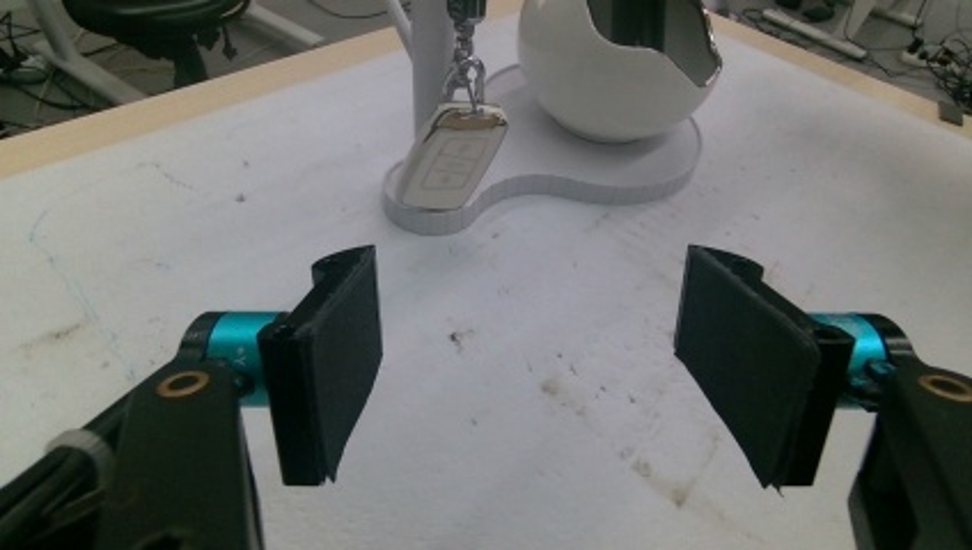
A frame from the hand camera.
1. The silver car key at (459, 136): how wide?
approx. 3.9 cm
2. Seen from the camera, which is farther off, the curved white base plate at (549, 163) or the silver car key at (459, 136)?
the curved white base plate
